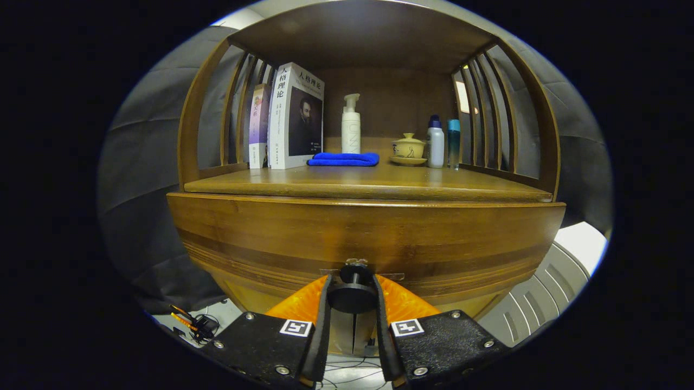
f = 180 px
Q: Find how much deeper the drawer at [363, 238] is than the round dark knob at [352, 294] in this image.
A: 3.5 centimeters
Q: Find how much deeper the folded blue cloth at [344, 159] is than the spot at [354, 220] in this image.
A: 21.5 centimeters
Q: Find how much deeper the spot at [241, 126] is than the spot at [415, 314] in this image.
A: 22.1 centimeters
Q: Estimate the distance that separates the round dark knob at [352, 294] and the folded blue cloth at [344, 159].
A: 30.0 centimeters
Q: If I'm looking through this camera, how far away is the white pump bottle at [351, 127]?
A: 36.9 centimeters
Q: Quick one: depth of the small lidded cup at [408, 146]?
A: 34.8 centimeters
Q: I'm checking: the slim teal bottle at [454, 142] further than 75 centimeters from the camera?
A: no
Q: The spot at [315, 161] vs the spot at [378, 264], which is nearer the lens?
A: the spot at [378, 264]
